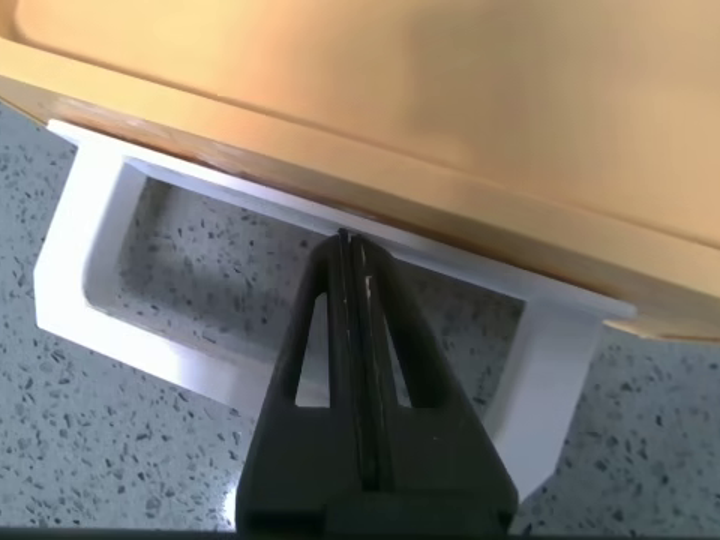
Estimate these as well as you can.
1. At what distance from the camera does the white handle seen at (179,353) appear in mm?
125
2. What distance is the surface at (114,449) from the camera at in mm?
163
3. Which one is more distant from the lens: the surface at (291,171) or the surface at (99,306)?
surface at (99,306)
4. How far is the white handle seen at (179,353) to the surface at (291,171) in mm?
60
